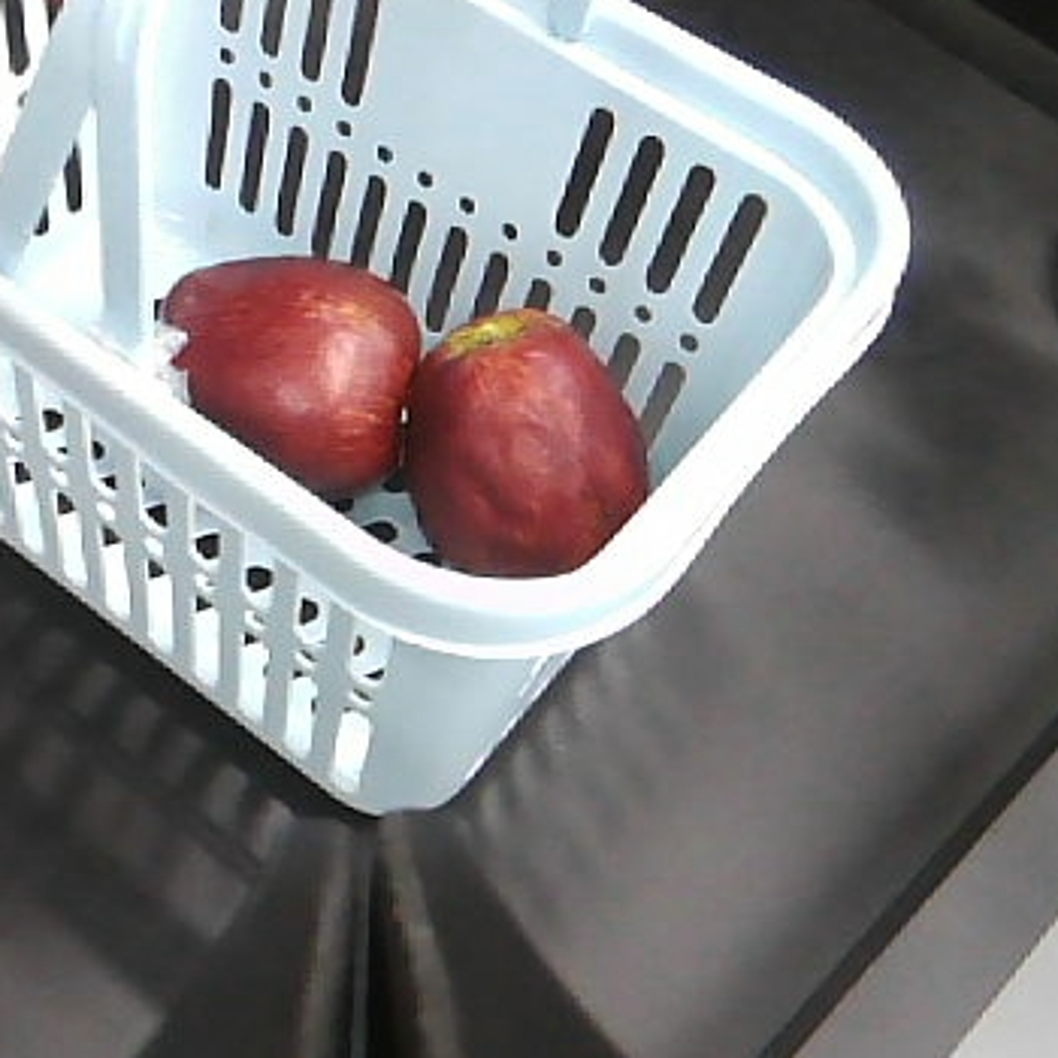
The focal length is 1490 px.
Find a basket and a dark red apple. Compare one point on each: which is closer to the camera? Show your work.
Basket: at (28, 101), depth ≈ 28.9 cm
Dark red apple: at (527, 473), depth ≈ 42.1 cm
Compare the depths: 28.9 < 42.1
Closer: basket
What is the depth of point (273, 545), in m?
0.306
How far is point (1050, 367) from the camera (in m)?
0.571
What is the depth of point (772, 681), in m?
0.471
